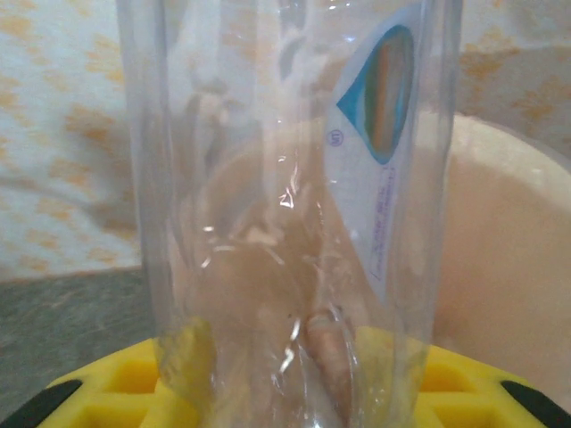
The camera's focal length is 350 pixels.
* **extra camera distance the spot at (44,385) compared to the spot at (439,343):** 92 millimeters
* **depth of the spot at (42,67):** 348 millimeters
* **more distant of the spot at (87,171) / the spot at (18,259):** the spot at (18,259)
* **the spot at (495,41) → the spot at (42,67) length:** 443 millimeters
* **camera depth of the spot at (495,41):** 323 millimeters
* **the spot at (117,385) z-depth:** 67 millimeters
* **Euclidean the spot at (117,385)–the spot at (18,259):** 712 millimeters
